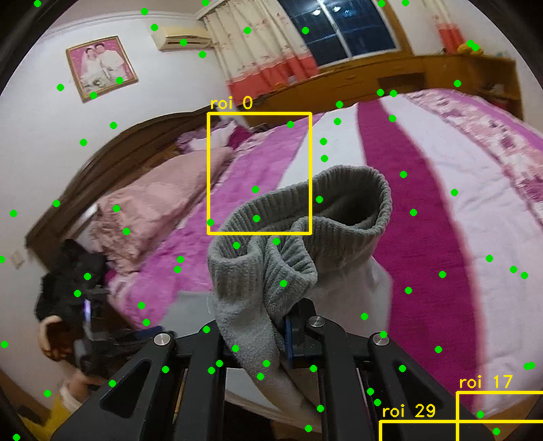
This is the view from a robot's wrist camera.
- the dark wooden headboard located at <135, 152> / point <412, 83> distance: 274.1 cm
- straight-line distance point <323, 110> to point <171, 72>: 169.5 cm
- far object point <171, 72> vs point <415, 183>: Point <171, 72>
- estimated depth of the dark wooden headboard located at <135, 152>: 121.3 cm
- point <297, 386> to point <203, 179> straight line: 100.4 cm
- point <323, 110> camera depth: 203.9 cm
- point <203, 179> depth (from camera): 97.1 cm
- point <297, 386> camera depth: 8.2 cm
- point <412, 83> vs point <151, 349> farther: Point <412, 83>
